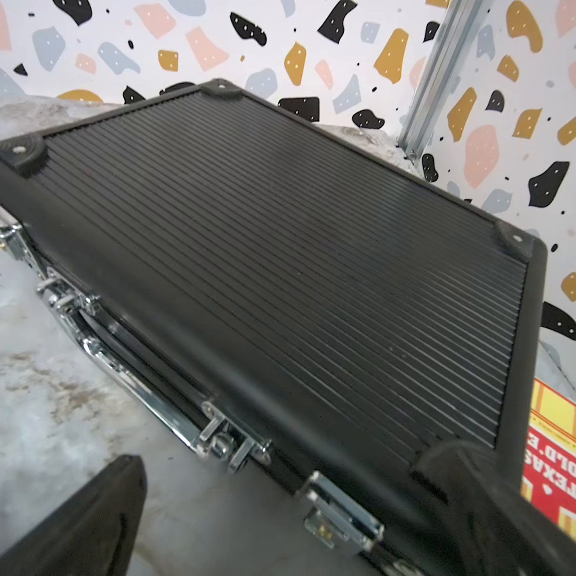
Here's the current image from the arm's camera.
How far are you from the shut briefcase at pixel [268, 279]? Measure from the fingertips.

roughly 7.7cm

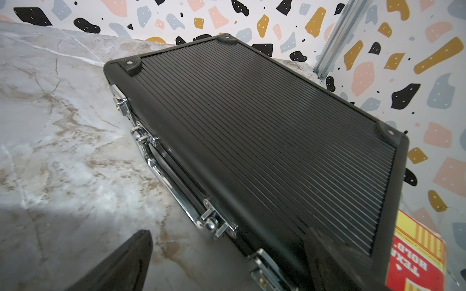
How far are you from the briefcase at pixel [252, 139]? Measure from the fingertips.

roughly 7.6cm

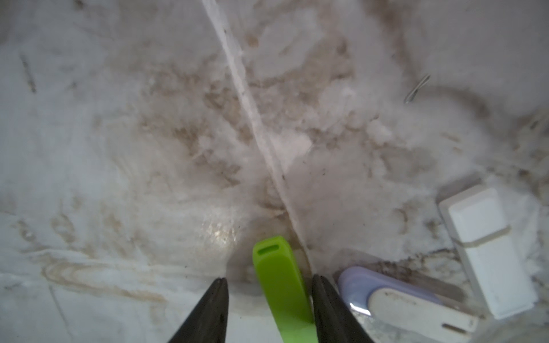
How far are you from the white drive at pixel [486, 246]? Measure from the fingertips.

roughly 9.1cm

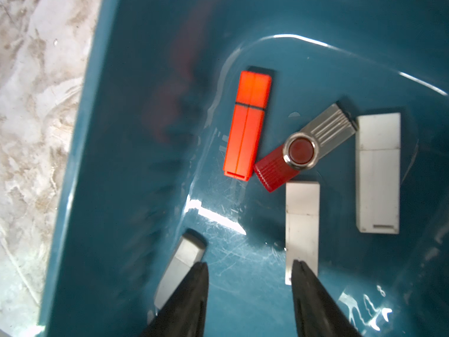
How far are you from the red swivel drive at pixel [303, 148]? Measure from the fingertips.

roughly 6.2cm

